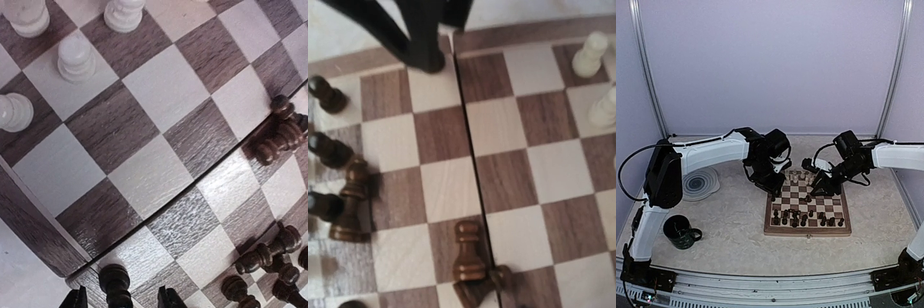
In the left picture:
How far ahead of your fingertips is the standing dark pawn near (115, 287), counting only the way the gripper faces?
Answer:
roughly 11 millimeters
